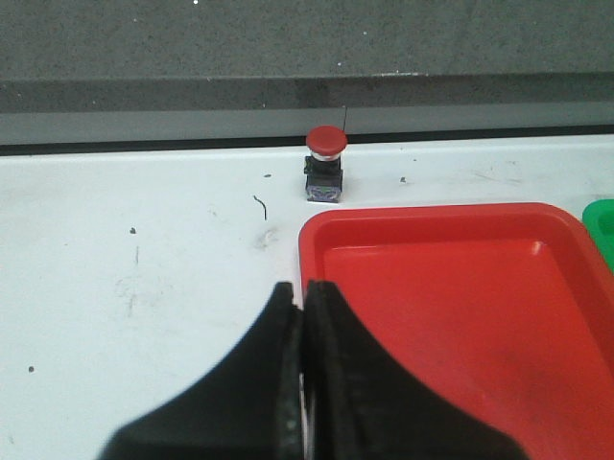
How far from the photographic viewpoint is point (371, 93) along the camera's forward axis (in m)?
0.487

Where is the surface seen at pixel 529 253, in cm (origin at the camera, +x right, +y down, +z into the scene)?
(20.9, 4.2, 44.7)

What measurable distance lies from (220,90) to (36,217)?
0.218 meters

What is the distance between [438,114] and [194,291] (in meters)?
0.325

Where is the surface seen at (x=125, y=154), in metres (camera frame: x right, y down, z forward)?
(-0.203, -0.060, 0.525)

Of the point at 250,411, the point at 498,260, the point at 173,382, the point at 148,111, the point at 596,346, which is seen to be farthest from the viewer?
the point at 148,111

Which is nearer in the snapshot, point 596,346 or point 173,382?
point 173,382

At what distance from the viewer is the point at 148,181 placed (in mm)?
499

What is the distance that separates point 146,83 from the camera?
1.506ft

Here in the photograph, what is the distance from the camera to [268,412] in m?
0.063

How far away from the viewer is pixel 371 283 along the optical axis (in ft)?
1.380

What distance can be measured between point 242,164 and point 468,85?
25.3 cm

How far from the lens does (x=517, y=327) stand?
0.396 m

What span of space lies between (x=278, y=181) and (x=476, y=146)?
0.773 feet

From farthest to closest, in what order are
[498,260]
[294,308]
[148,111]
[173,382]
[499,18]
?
[499,18] > [148,111] > [498,260] > [173,382] > [294,308]

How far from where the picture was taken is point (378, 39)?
51.2 cm

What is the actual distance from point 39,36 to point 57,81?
0.084 meters

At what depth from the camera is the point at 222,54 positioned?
0.485 metres

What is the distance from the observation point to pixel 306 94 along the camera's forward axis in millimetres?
481

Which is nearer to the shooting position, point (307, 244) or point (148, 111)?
point (307, 244)

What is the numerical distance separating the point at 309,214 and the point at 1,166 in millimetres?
335

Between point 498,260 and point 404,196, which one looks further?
point 404,196

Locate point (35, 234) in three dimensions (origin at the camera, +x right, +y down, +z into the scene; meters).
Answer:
(-0.259, 0.024, 0.450)
